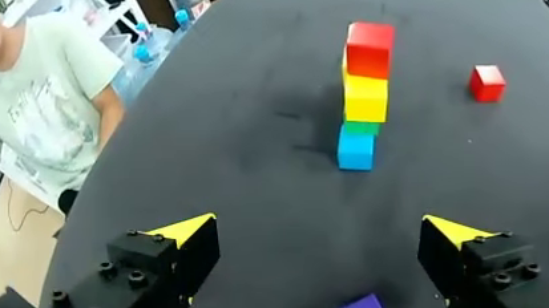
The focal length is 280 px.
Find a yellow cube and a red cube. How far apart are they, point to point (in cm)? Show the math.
Yellow cube: at (364, 94), depth ≈ 19.9 cm
Red cube: at (367, 41), depth ≈ 18.7 cm
Offset in the image plane ≈ 3.6 cm
Depth offset = 19.9 − 18.7 = 1.2 cm
Total distance = √(offset in the image plane² + depth offset²) = √(3.6² + 1.2²) = 3.8 cm
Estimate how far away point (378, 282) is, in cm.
19.3
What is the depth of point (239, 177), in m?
0.270
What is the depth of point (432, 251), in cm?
8.9
